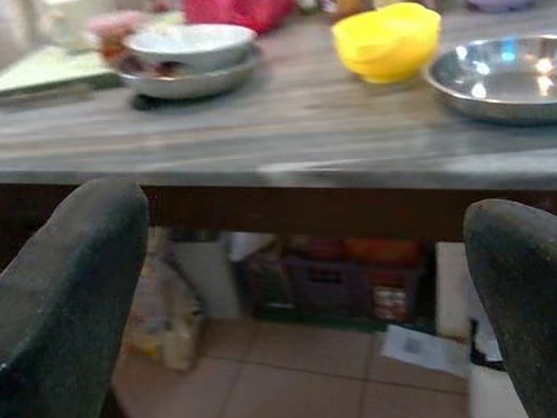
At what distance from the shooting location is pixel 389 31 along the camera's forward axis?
1.648 ft

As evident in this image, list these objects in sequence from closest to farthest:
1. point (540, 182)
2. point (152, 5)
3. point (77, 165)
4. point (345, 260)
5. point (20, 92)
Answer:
point (540, 182) < point (77, 165) < point (20, 92) < point (152, 5) < point (345, 260)

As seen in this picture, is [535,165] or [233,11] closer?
[535,165]

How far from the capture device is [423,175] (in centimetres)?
39.3

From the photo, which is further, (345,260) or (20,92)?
(345,260)

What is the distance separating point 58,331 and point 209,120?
1.642ft

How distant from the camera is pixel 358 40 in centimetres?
51.0

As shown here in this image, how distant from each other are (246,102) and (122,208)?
49.8 centimetres

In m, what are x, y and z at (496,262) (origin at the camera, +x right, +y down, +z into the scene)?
(0.040, 0.010, 0.091)

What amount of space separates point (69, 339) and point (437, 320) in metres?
1.064

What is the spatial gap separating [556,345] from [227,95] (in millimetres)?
553

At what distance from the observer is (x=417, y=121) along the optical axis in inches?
17.81

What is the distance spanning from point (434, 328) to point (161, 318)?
1.919 feet

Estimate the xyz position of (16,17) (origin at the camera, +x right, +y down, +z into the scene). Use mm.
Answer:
(-613, -448, 1126)

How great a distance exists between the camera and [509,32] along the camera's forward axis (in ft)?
1.970

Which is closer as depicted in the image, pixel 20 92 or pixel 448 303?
pixel 20 92

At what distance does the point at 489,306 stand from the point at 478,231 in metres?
0.014

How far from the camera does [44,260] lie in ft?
0.226

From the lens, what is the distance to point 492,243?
0.302 feet

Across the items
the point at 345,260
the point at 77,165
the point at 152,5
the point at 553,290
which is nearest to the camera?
the point at 553,290

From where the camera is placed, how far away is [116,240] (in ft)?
0.267

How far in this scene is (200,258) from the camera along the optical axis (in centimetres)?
109.7

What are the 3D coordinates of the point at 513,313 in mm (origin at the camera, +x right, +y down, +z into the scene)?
(40, 18, 85)
